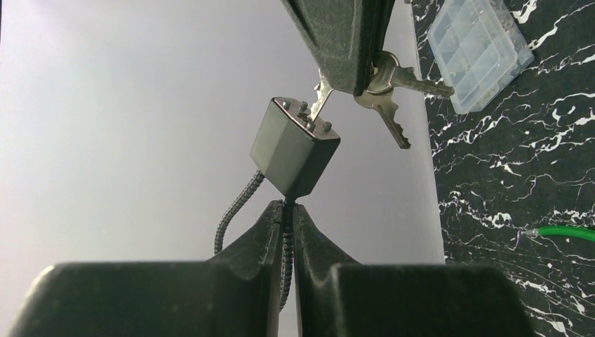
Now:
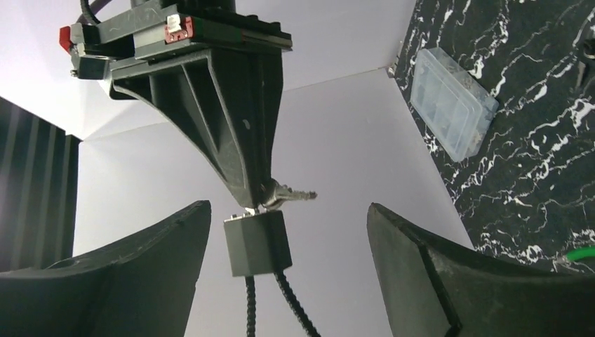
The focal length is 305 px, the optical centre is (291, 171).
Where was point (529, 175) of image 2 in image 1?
[533, 144]
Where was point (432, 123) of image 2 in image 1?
[445, 65]
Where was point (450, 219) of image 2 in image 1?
[423, 170]
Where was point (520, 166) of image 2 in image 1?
[527, 134]
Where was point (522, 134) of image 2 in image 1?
[546, 99]
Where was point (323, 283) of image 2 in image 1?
hidden
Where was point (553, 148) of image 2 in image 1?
[578, 122]
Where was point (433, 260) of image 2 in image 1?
on the gripper
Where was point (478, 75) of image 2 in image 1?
[522, 19]
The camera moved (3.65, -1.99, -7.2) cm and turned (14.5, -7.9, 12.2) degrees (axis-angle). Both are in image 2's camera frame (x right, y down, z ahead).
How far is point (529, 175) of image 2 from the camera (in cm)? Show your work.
Match in image 1: (533, 144)
Lens distortion: small
Corrected for the turn = (533, 144) rotated by (-14.5, 7.9, -12.2) degrees = (602, 161)
Shift in x = 602 - 529 = 73 px
Pixels from centre = 602 - 291 = 311 px
Depth = (focal length × move right - pixels from centre × move ahead) / shift = (305 × 3.65 - 311 × (-7.2)) / 73 = (1113.25 - (-2239.2)) / 73 = 3352.45 / 73 = 45.9 cm
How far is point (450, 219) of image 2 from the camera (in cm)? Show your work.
Match in image 1: (423, 170)
Lens distortion: small
Corrected for the turn = (423, 170) rotated by (-14.5, 7.9, -12.2) degrees = (485, 215)
Shift in x = 485 - 450 = 35 px
Pixels from centre = 485 - 291 = 194 px
Depth = (focal length × move right - pixels from centre × move ahead) / shift = (305 × 3.65 - 194 × (-7.2)) / 35 = (1113.25 - (-1396.8)) / 35 = 2510.05 / 35 = 71.7 cm
